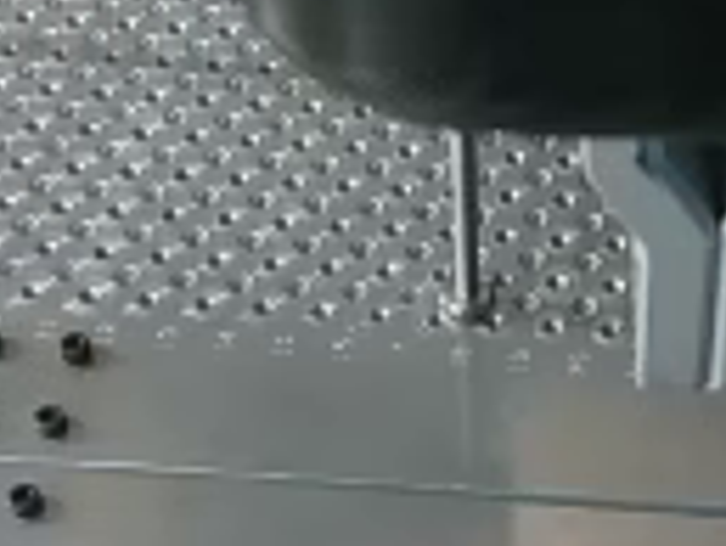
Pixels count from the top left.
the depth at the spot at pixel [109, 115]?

0.665 m

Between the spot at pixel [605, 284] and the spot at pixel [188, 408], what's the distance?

0.148 m

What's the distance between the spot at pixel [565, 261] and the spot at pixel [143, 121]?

0.173 m

